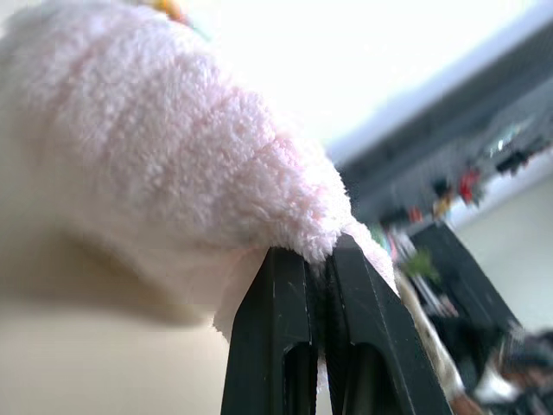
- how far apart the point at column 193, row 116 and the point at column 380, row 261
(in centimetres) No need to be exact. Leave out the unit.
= 6
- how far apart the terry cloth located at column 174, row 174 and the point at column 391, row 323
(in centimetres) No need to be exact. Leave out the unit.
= 6
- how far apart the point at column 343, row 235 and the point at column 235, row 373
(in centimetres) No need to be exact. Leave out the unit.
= 4
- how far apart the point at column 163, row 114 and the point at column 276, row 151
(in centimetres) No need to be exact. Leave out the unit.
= 3
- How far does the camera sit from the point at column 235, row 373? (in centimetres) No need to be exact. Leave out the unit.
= 6
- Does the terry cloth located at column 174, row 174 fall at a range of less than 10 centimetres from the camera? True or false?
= True
